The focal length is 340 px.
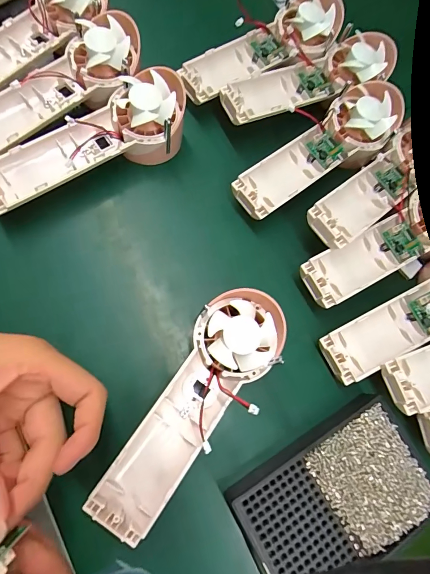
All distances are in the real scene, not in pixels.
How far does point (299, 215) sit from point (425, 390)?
17.7cm

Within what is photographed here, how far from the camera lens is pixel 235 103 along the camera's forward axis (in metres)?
0.308

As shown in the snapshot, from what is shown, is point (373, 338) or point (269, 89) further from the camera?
point (269, 89)

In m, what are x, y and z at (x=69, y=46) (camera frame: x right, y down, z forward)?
(-0.127, -0.210, 0.299)

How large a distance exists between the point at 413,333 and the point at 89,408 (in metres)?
0.255

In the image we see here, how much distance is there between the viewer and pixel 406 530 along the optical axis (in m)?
0.239

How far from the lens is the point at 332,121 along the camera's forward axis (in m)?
0.325

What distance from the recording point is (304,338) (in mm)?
291

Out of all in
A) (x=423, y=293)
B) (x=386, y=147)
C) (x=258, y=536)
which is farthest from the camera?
(x=386, y=147)

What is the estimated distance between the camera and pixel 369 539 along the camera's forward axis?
0.784 ft

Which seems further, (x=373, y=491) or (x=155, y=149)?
(x=155, y=149)

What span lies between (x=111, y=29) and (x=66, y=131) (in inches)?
3.81

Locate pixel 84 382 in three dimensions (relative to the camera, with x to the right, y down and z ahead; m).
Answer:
(-0.076, 0.055, 0.199)

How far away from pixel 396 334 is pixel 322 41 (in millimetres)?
295

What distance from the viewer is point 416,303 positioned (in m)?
0.283

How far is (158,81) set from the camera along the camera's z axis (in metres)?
0.282

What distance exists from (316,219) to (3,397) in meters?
0.250

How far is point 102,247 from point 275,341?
6.31 inches

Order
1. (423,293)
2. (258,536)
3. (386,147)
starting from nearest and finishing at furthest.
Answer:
(258,536), (423,293), (386,147)

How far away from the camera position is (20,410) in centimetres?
20.1

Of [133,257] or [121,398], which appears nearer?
[121,398]

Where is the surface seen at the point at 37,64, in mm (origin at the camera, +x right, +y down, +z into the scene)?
(-152, -190, 293)

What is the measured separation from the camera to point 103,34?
0.955 feet
